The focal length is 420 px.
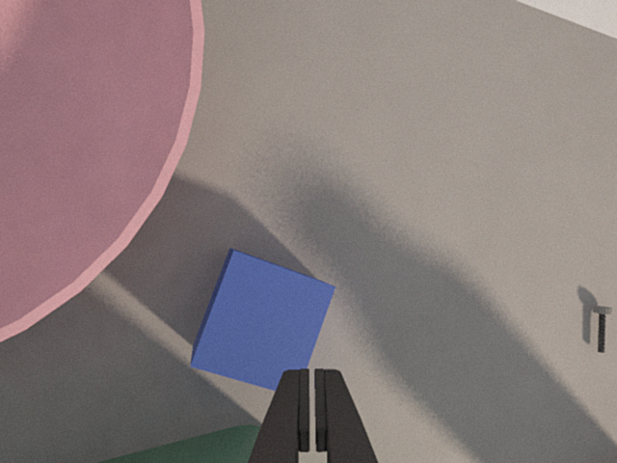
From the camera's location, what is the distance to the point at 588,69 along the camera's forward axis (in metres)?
0.20

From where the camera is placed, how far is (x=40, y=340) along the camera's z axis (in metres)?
0.14

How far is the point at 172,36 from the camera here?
12.4cm

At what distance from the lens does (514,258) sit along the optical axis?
18.5 cm

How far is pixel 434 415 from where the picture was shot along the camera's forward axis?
176mm

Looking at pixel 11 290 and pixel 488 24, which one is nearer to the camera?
pixel 11 290

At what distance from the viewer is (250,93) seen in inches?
6.22

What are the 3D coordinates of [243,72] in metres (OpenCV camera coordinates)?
(-0.024, -0.059, 0.157)

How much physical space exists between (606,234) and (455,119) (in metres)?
0.09

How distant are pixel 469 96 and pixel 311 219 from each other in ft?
0.29

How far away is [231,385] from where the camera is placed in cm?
15.6

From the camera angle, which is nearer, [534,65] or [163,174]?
[163,174]

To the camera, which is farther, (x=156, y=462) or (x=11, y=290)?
(x=156, y=462)

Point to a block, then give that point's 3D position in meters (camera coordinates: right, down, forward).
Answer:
[260,321], at (-0.015, 0.029, 0.135)

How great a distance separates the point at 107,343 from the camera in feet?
0.48

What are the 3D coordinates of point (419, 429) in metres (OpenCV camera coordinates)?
(0.046, 0.082, 0.175)

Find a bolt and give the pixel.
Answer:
(602,325)

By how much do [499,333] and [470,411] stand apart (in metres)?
0.04

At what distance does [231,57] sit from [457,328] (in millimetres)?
142
